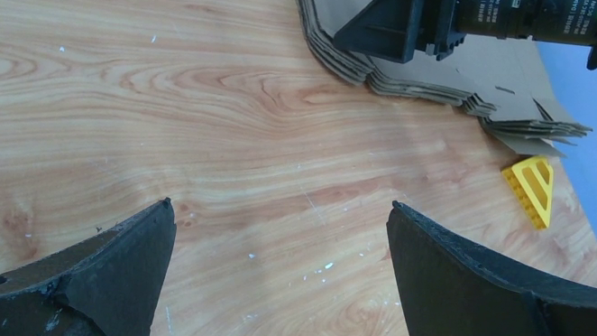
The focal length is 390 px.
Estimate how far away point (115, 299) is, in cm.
9.5
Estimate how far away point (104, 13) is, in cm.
27.2
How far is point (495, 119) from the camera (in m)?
0.541
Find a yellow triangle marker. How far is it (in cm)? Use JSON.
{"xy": [528, 176], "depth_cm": 54.5}
